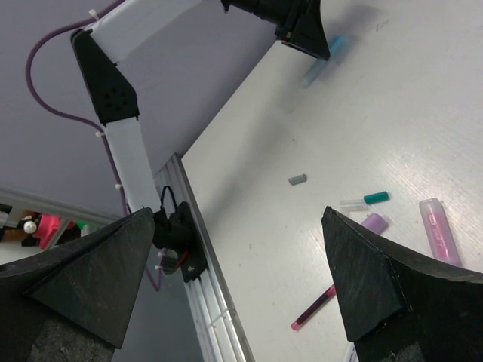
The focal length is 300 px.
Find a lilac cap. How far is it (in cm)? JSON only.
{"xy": [374, 222], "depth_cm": 39.4}
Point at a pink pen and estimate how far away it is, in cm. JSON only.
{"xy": [438, 231], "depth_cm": 34.4}
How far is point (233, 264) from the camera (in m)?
0.57
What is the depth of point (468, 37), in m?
0.41
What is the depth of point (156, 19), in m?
0.44
